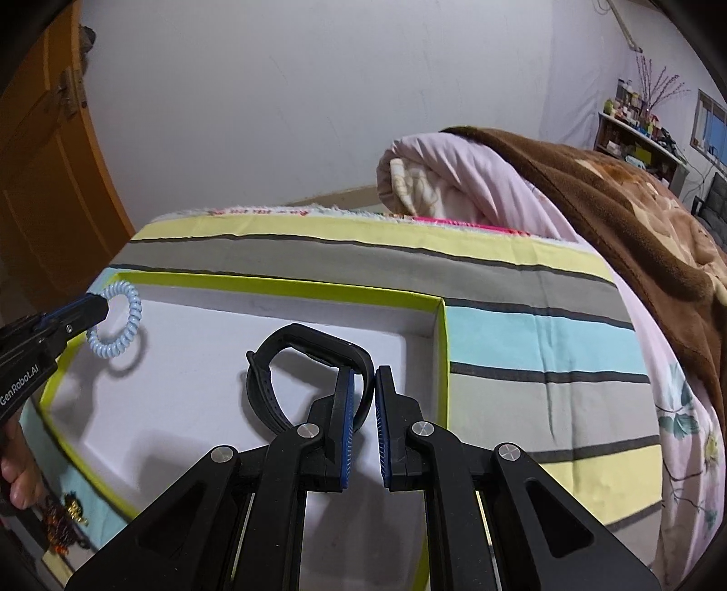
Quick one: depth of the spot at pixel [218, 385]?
About 5.8 in.

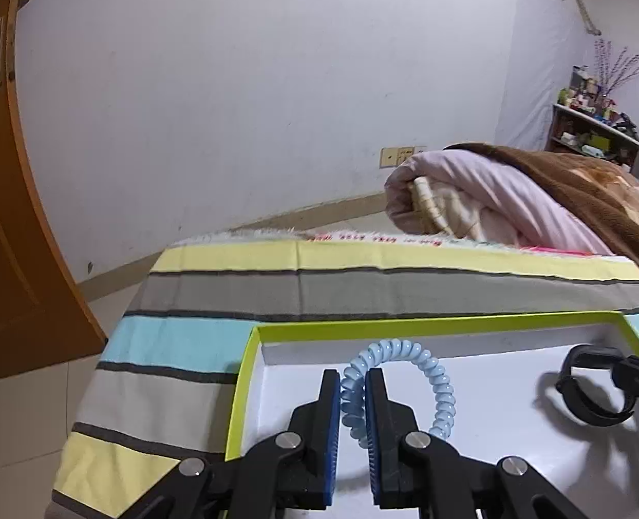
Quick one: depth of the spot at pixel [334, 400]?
About 3.7 in.

